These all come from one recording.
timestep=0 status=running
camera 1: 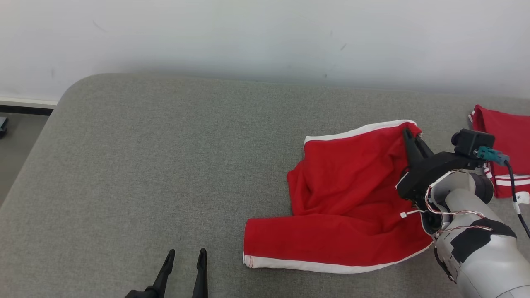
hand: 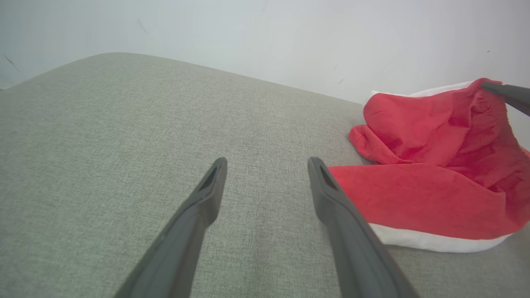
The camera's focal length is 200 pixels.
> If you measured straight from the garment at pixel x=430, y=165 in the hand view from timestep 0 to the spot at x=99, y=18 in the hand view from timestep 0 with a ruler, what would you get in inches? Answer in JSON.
{"answer_in": 31.7}
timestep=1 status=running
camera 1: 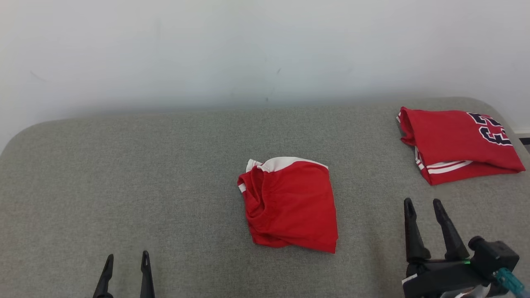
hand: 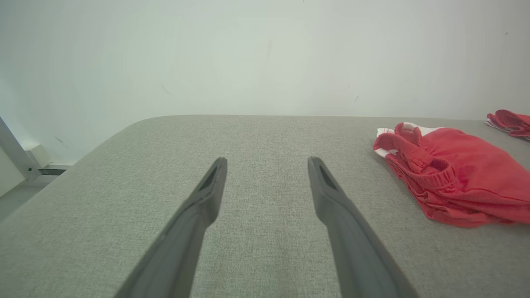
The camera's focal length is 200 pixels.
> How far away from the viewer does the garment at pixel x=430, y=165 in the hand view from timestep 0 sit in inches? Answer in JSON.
{"answer_in": 8.4}
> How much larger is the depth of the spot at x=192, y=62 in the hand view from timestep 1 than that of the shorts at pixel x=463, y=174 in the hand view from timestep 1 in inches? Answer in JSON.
{"answer_in": 14.3}
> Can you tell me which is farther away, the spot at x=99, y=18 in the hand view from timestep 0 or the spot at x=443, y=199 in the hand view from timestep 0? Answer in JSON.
{"answer": "spot at x=99, y=18 in the hand view from timestep 0"}
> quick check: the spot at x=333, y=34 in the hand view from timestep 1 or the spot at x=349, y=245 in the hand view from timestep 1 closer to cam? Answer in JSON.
{"answer": "spot at x=349, y=245 in the hand view from timestep 1"}
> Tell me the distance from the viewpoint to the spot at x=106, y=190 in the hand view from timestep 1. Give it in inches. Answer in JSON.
{"answer_in": 10.1}
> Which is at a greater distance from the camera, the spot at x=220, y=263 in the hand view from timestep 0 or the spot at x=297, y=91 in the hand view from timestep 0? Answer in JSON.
{"answer": "spot at x=297, y=91 in the hand view from timestep 0"}
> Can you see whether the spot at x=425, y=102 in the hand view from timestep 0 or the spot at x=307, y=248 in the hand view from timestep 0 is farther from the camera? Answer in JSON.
{"answer": "spot at x=425, y=102 in the hand view from timestep 0"}
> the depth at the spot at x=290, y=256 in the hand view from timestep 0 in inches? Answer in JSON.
{"answer_in": 6.4}
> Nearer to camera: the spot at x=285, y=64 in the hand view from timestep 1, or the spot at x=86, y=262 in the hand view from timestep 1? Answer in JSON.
{"answer": "spot at x=86, y=262 in the hand view from timestep 1"}
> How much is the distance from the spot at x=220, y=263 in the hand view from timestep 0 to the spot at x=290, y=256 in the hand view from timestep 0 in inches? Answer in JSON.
{"answer_in": 2.2}
